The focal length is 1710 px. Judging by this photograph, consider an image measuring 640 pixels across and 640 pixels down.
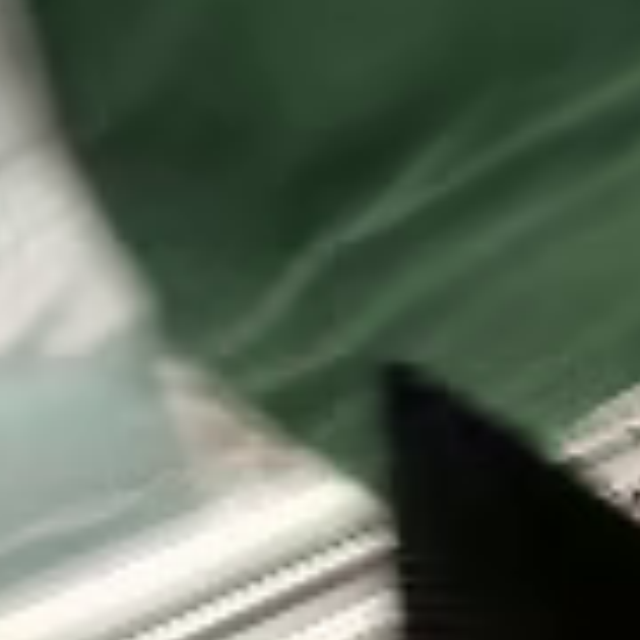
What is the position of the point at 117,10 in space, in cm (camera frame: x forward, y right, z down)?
(15.8, -1.9, -2.9)

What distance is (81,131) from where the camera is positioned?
173 mm

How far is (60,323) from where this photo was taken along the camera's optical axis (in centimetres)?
20.9

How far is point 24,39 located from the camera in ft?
0.503

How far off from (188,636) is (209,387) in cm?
13.5

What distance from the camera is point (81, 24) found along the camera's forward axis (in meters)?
0.156

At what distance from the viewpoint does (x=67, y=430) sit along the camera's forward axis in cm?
24.0

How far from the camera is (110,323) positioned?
0.217 metres

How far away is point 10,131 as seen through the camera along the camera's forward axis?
0.542ft

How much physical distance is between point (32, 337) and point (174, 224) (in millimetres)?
23

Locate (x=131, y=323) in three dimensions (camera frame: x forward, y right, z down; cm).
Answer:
(22.1, -2.4, 0.1)

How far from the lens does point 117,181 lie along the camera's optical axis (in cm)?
18.6

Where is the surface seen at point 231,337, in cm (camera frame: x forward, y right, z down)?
(24.6, -1.3, 0.3)

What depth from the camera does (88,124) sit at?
172 mm

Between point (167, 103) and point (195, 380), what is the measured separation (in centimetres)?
8.0
